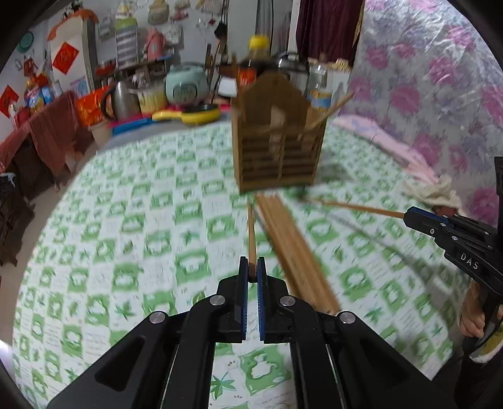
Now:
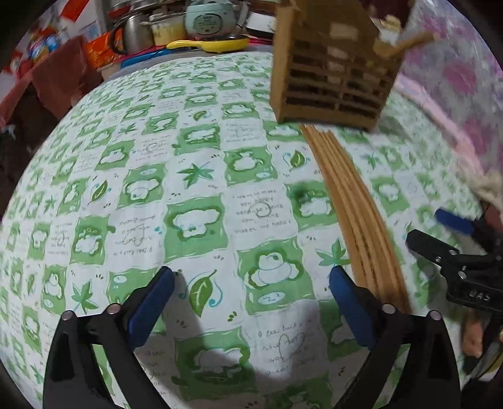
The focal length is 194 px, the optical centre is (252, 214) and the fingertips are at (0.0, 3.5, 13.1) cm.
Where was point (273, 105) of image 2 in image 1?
[237, 180]
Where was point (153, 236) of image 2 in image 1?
[168, 272]
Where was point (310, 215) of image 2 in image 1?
[259, 253]
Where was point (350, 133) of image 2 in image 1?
[293, 191]
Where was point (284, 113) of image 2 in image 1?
[243, 187]
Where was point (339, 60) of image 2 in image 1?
[275, 143]
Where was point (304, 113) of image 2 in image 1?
[257, 184]
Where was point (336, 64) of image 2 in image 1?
[273, 147]
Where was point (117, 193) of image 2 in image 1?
[141, 249]
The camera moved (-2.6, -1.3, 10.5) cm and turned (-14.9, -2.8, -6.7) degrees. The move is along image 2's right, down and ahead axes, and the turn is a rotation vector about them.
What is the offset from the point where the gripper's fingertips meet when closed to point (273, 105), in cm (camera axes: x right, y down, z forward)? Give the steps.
Match in image 1: (237, 180)
Lens distortion: too large to triangulate
Depth by eye ≈ 20.7 cm
Right of the camera ≈ 2.6 cm
Down from the camera ≈ -13.2 cm
From the fingertips = (right, down, depth) - fingertips = (2.6, -13.2, 20.7) - (0.0, 3.5, 13.1) = (2.6, -16.7, 7.6) cm
Would closing now pinch that exact spot? no
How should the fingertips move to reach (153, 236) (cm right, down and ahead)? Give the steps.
Match in image 1: (168, 272)
Lens distortion: too large to triangulate
Depth by eye ≈ 12.3 cm
Right of the camera ≈ -7.0 cm
Down from the camera ≈ 1.5 cm
From the fingertips = (right, down, depth) - fingertips = (-7.0, 1.5, 12.3) - (0.0, 3.5, 13.1) = (-7.0, -2.0, -0.8) cm
Would closing now pinch that exact spot? no
